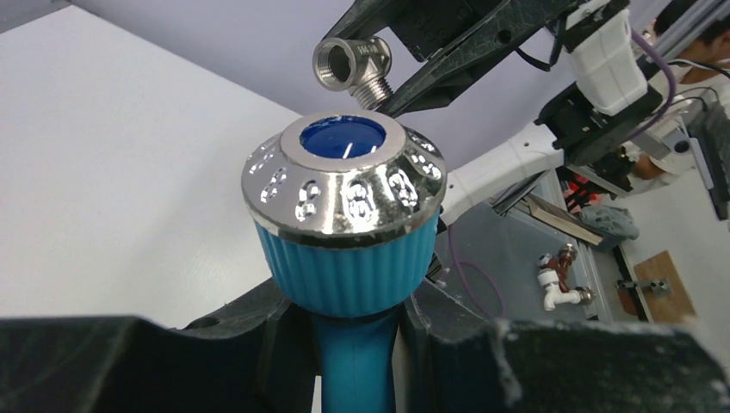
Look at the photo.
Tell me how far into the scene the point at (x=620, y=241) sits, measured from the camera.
Estimated at 254.7 centimeters.
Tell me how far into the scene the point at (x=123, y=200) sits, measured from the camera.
Estimated at 52.5 centimeters.
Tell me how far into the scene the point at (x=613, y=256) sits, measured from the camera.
Estimated at 262.3 centimeters.
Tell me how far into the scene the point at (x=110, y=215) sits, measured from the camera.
Estimated at 50.4 centimeters.
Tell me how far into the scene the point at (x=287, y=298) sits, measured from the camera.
Estimated at 8.8 centimeters.
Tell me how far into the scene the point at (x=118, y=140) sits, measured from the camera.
Estimated at 58.2 centimeters.
